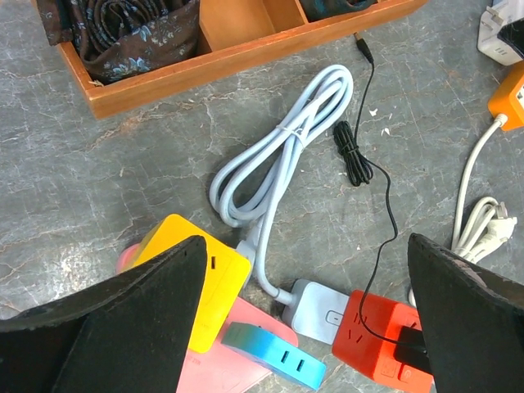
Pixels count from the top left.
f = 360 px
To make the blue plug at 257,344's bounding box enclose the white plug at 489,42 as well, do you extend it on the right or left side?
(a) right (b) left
a
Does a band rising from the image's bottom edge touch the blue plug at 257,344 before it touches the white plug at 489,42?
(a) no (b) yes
b
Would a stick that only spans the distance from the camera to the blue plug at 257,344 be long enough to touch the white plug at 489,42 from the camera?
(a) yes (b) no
b
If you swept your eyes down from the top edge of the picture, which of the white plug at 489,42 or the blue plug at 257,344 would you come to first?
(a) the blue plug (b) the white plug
b
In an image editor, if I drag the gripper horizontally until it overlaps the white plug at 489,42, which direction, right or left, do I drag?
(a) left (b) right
b
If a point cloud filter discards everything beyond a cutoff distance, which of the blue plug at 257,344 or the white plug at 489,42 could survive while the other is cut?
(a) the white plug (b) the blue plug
b
